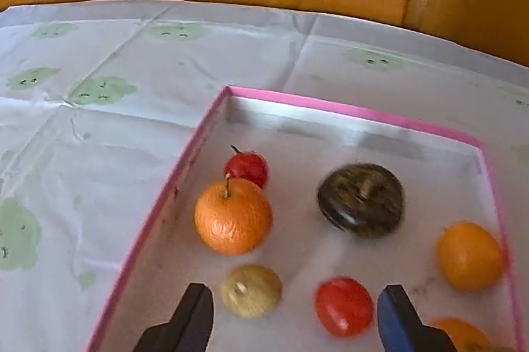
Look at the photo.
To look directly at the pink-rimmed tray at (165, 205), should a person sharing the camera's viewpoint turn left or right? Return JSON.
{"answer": "left"}
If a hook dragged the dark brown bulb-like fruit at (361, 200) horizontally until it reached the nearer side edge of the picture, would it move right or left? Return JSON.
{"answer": "right"}
